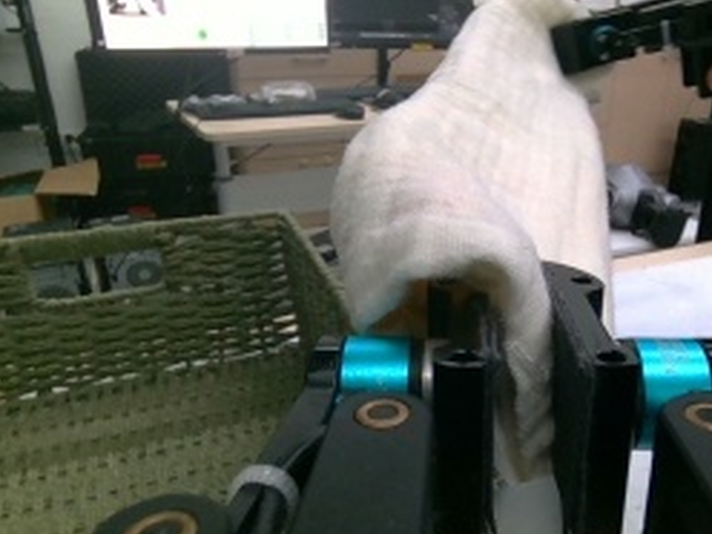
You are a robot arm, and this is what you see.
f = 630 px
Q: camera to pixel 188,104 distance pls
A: 178.5 centimeters
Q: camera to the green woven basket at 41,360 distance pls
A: 45.5 centimeters
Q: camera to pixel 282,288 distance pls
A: 48.7 centimeters
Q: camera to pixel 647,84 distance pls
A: 306.8 centimeters
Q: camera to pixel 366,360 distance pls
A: 8.7 centimeters
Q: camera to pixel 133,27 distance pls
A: 173.0 centimeters
